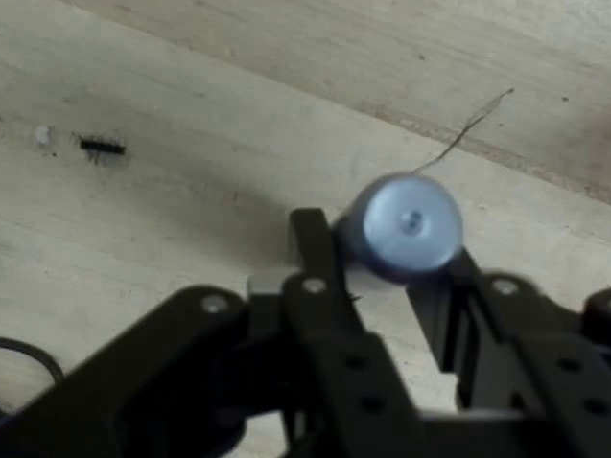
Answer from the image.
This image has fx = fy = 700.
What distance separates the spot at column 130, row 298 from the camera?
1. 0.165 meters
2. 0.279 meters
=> 2
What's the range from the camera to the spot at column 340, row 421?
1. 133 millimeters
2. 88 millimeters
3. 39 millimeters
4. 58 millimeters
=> 2
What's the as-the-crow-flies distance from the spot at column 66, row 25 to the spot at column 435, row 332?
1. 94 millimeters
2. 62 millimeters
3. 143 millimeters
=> 3
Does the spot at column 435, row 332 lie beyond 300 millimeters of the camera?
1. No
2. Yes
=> 1
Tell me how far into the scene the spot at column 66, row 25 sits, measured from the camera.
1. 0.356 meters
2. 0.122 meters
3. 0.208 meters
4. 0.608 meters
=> 3
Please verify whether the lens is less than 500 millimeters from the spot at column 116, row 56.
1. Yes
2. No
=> 1
